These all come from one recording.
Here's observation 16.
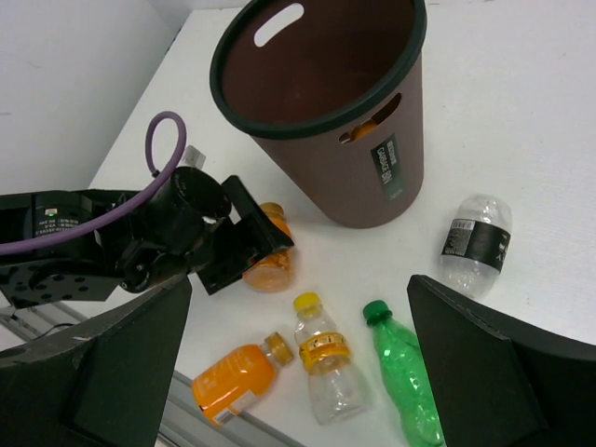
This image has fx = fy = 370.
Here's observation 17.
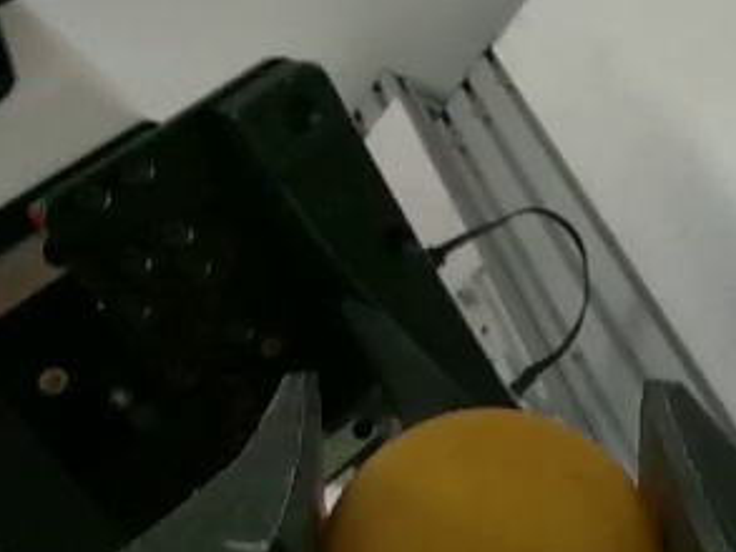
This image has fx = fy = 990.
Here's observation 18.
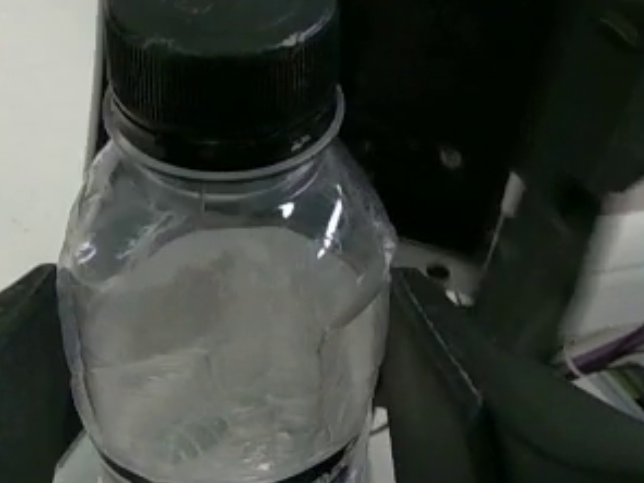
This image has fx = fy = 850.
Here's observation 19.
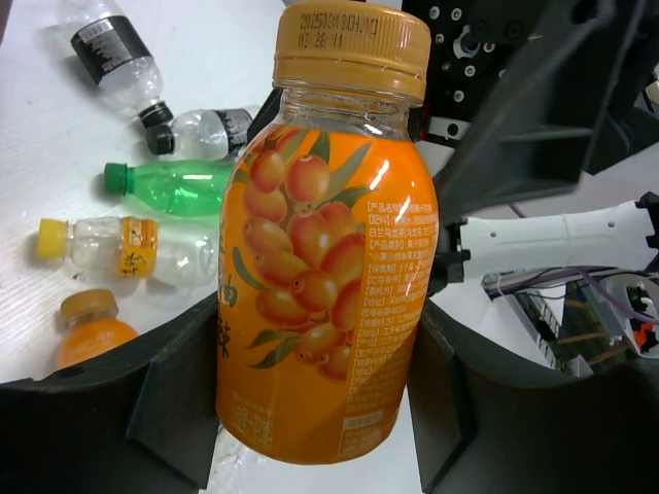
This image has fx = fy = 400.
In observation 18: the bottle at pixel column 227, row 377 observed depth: 12.2 cm.
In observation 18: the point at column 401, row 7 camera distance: 18.3 cm.
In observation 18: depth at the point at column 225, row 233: 11.4 cm.
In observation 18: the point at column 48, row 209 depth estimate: 51.2 cm.
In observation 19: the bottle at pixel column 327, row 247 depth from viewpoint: 9.0 cm.
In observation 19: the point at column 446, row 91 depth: 20.3 cm.
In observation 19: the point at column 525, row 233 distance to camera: 45.3 cm.
